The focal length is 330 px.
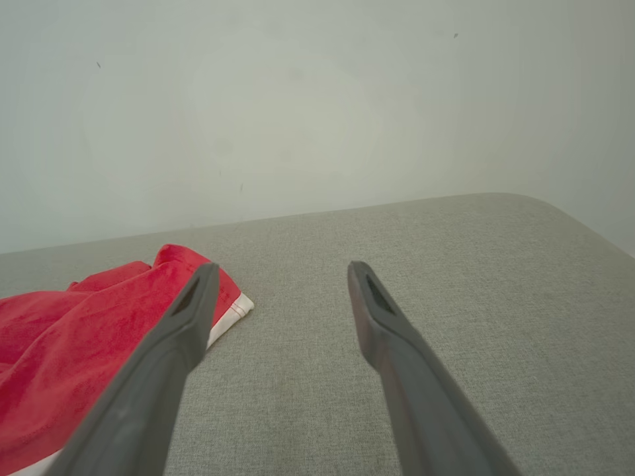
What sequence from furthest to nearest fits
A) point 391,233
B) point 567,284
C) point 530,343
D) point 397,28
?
point 397,28
point 391,233
point 567,284
point 530,343

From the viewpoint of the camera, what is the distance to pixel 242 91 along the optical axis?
0.505m

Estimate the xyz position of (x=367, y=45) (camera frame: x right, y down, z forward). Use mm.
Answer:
(73, -284, 481)

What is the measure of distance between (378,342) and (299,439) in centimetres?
14.7

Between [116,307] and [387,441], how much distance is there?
0.211 m

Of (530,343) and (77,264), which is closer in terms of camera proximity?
(530,343)

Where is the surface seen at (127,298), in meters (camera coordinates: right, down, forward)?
(-0.150, 0.048, 0.247)

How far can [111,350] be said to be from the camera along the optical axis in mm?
219

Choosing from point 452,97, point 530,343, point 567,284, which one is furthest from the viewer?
point 452,97

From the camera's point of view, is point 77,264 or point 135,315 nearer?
point 135,315

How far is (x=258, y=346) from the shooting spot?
0.246 meters

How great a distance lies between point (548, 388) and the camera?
20.6 cm

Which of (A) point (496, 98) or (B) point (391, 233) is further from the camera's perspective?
(A) point (496, 98)

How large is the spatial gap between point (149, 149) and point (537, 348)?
0.585m

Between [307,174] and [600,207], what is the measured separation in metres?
0.529

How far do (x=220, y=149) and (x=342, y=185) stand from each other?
221 mm

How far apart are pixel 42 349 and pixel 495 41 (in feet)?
2.096

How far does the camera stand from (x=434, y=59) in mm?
491

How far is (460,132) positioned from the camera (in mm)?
542

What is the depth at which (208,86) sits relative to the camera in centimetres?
50.0

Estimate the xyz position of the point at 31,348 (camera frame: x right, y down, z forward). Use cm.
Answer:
(-20.1, 7.8, 21.0)

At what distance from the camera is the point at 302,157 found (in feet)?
1.830

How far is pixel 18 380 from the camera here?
197 mm
